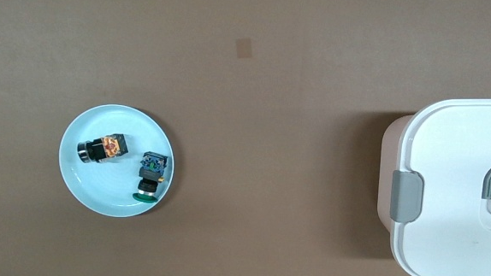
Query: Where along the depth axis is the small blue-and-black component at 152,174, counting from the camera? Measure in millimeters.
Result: Roughly 524 millimeters.
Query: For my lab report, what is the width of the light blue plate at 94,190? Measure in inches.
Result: Roughly 7.5 inches.
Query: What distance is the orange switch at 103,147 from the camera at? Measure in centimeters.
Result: Roughly 51.4 centimeters.
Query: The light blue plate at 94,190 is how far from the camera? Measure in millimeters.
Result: Roughly 559 millimeters.
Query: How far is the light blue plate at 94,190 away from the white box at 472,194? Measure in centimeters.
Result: Roughly 56.8 centimeters.
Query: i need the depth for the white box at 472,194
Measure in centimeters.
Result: Roughly 41.6 centimeters.
